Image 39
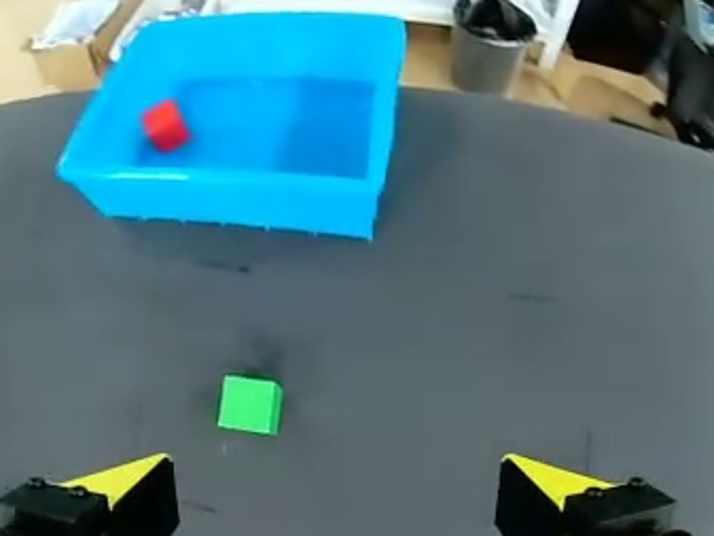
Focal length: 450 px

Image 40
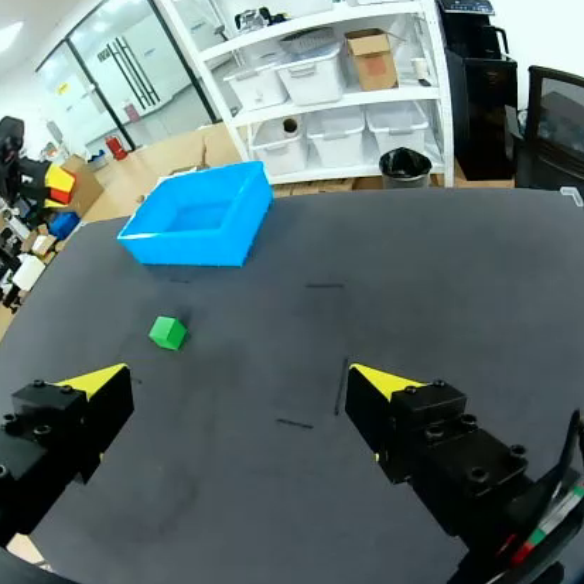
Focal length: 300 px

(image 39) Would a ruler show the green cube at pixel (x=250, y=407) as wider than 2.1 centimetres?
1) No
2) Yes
2
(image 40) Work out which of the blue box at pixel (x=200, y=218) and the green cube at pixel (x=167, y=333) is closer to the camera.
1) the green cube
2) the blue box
1
